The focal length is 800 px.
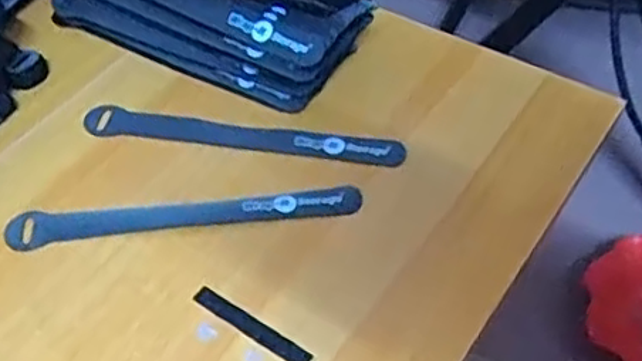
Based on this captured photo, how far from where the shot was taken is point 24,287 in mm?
418

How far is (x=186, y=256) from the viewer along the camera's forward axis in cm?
43.3

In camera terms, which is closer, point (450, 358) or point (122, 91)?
point (450, 358)

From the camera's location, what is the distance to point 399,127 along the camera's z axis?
0.51m

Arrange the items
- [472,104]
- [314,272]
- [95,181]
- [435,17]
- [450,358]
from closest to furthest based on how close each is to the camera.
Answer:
[450,358]
[314,272]
[95,181]
[472,104]
[435,17]

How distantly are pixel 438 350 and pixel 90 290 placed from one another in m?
0.18

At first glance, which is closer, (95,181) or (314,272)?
(314,272)

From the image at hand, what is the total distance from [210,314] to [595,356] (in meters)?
0.65

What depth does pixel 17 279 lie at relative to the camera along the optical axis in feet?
1.38

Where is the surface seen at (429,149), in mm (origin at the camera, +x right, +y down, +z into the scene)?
(65, -18, 489)

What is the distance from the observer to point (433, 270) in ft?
1.42

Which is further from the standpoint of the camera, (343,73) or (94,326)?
(343,73)

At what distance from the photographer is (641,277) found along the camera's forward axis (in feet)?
3.29

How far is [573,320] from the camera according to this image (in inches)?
37.64

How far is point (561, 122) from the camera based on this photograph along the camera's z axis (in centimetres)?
50.6

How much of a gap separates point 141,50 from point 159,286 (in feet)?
0.63

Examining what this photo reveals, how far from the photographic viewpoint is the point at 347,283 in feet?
1.40

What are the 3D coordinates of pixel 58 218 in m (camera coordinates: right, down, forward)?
(-0.150, 0.022, 0.449)

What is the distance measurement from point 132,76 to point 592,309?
2.207 feet

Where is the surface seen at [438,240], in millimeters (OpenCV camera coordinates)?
(65, 34, 446)

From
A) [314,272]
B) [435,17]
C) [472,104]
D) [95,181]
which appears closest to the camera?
[314,272]

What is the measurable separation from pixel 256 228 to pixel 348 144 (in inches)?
3.17

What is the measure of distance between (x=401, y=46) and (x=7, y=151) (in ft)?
0.89
